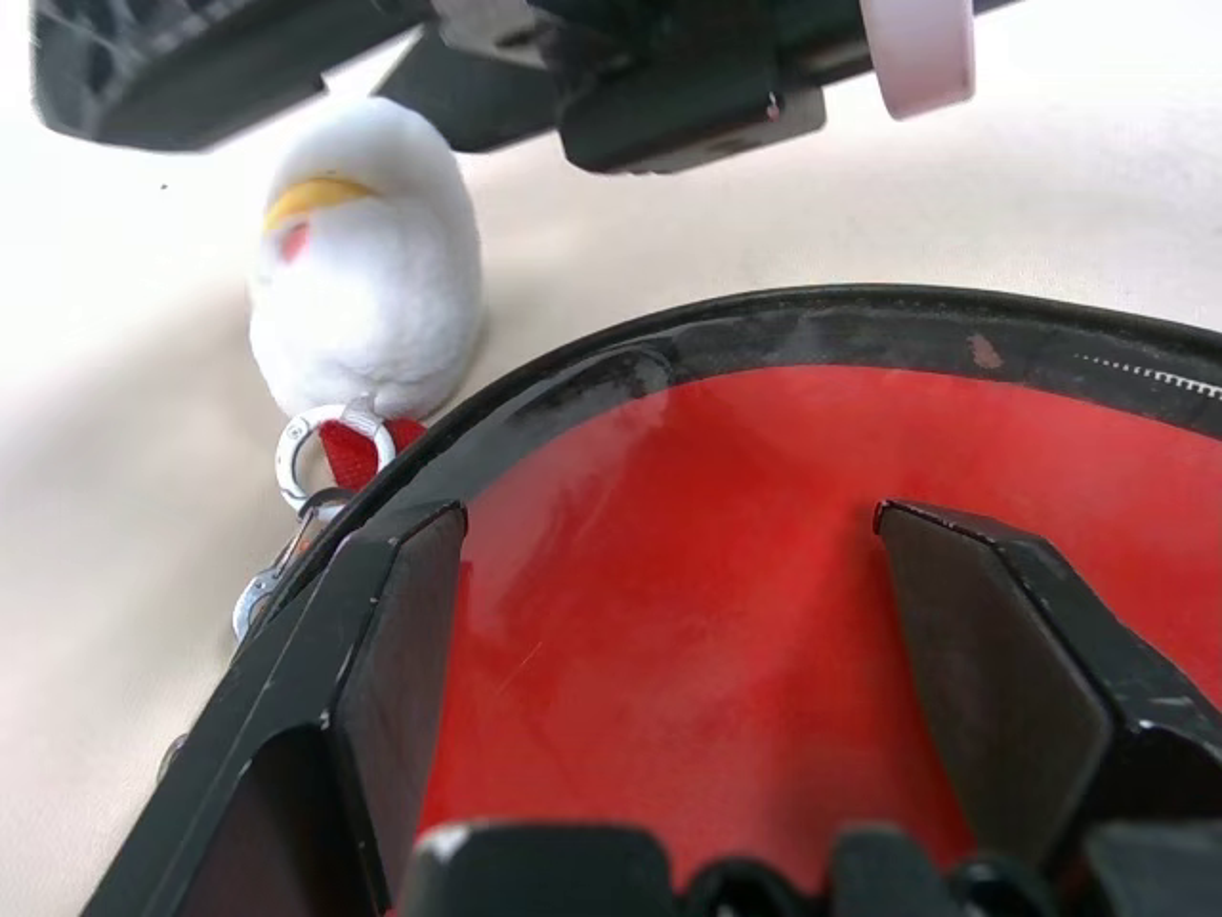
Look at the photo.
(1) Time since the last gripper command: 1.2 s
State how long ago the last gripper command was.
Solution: 1.2 seconds ago
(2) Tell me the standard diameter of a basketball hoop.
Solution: A standard basketball hoop is 18 inches (about 46 cm) in diameter.
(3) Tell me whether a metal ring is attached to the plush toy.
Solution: Yes, a metal ring is attached to it.
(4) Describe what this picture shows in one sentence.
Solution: Black gripper jaws are over a round red item with a black rim, with a fluffy white plush keychain lying beside it on a pale surface.
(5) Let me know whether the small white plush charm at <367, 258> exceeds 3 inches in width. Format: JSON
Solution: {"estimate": false}
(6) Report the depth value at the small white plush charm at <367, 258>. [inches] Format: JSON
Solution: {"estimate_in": 5.3}
